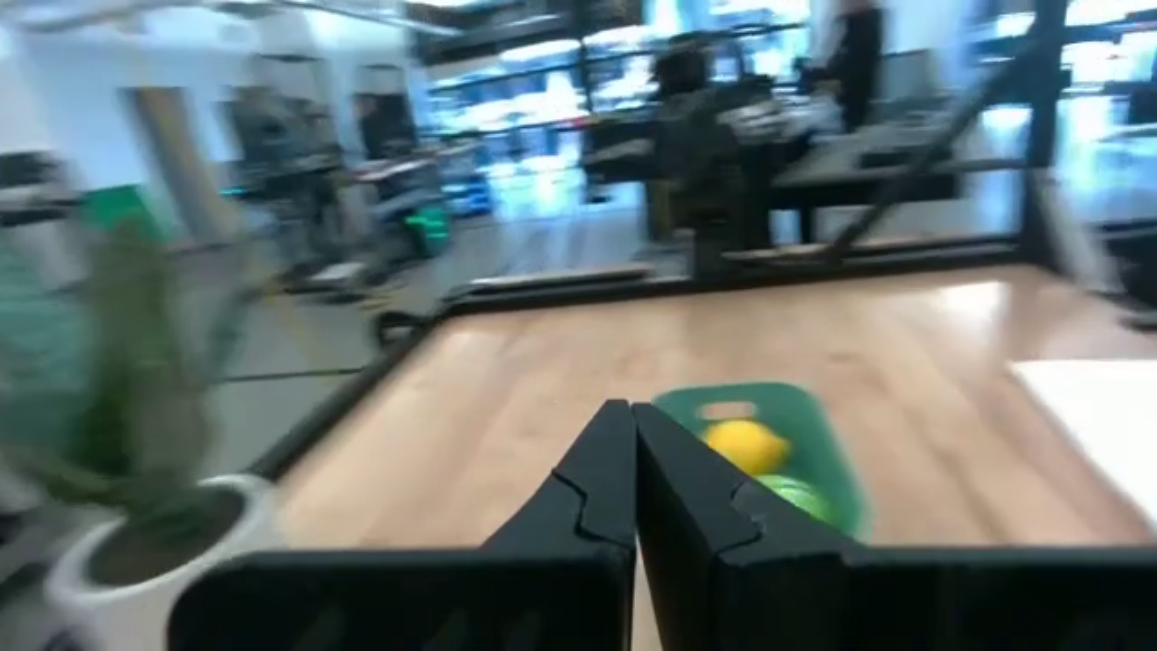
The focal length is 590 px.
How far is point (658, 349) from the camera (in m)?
0.613
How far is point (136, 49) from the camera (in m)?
4.188
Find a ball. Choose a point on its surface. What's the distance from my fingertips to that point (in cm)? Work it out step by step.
Where the fingertips would meet: pixel (637, 434), depth ~ 11.0 cm
Ball: pixel (745, 442), depth ~ 35.3 cm
Ahead = object depth - fingertip depth = 35.3 - 11.0 = 24.3 cm
Right of the fingertips ~ 8.8 cm
Down from the fingertips ~ 4.8 cm
Total distance = sqrt(ahead**2 + right**2 + down**2) = sqrt(24.3**2 + 8.8**2 + 4.8**2) = 26.3 cm
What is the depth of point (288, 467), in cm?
49.0
